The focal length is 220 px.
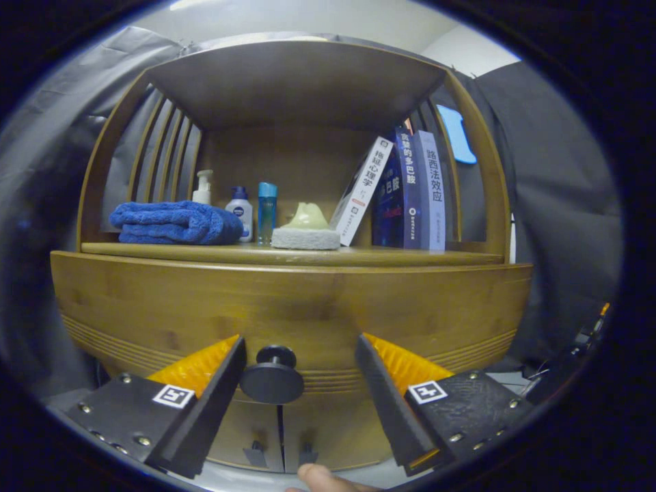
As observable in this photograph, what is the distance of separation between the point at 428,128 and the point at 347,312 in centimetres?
44.1

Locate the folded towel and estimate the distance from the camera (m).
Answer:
(175, 223), 0.221 m

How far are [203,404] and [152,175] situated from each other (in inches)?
16.85

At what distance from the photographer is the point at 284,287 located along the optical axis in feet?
0.50

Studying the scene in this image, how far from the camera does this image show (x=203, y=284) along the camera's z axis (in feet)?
0.47

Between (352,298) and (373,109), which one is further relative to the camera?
(373,109)

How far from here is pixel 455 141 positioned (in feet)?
2.16

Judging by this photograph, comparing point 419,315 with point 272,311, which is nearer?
point 272,311

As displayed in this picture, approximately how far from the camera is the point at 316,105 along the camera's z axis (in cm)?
42.9

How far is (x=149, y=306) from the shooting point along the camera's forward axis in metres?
0.13

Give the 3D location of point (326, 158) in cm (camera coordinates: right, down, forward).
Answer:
(0.3, -26.5, 54.9)

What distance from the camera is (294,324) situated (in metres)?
0.15

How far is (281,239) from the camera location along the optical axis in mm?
210

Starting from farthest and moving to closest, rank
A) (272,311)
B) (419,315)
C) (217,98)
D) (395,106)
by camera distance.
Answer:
(395,106) > (217,98) > (419,315) > (272,311)

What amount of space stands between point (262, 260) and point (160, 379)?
0.399 ft

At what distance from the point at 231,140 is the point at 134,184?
33.5cm

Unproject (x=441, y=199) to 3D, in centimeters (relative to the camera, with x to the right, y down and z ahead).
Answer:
(19.8, -9.4, 34.7)

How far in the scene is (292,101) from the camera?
40.5cm
